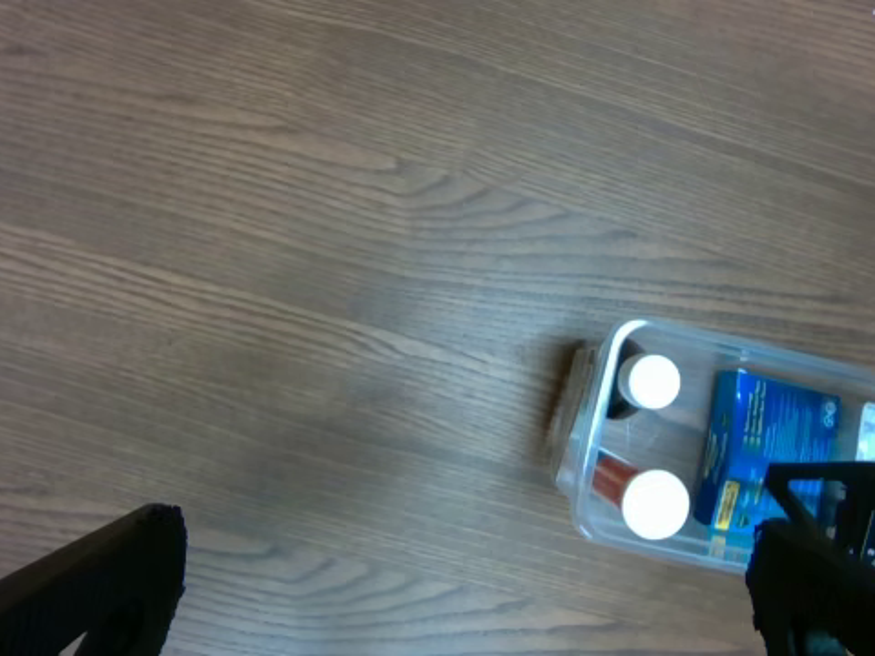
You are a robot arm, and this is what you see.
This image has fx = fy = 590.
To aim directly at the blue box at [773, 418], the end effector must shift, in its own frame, down.
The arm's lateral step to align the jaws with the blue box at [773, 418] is 8.5 in to the right.
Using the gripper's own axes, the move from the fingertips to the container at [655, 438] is 5.5 in to the right, 7.6 in down and 11.4 in forward.
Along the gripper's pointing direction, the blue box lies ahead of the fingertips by 10.8 in.
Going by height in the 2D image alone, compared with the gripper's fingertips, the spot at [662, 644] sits lower.
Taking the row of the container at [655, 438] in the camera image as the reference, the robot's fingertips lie below it.
